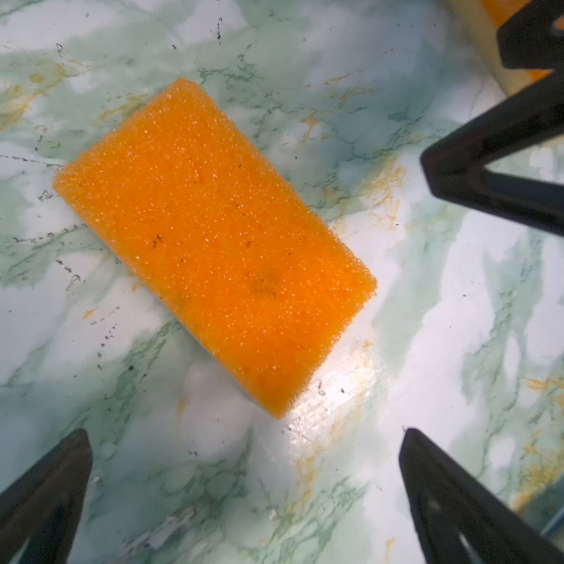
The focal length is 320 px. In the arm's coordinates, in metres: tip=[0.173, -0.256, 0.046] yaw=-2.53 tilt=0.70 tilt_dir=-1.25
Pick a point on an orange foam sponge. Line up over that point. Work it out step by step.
Orange foam sponge: pixel (175, 187)
Spot straight below the gripper: (218, 415)
Error right in the image ≈ -0.022 m
Error up in the image ≈ 0.082 m
Image right, in the arm's axes = (cos(yaw), sin(yaw)) = (cos(-2.53), sin(-2.53)) = (-0.819, -0.574)
Image up, in the arm's axes = (-sin(yaw), cos(yaw)) = (0.574, -0.819)
Move = error right × image right + error up × image up = -0.022 × (-0.819, -0.574) + 0.082 × (0.574, -0.819) = (0.065, -0.055) m
Target = tip + move = (0.173, -0.256) + (0.065, -0.055) = (0.238, -0.311) m
Distance to move = √(0.065² + (-0.055)²) = 0.085 m
Lined up before the move (within 0.02 m)? 0.085 ≥ 0.02, so no
